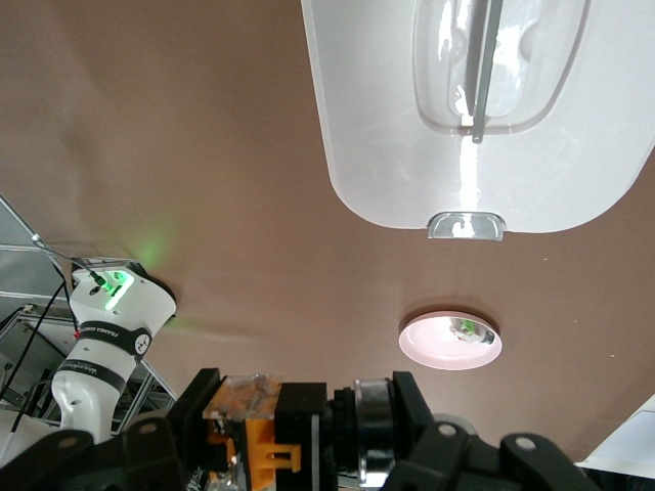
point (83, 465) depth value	10 centimetres.
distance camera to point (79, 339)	70 centimetres.
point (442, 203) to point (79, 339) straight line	68 centimetres.
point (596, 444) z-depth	97 centimetres.
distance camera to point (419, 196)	34 centimetres.
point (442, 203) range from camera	34 centimetres.
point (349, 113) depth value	29 centimetres.
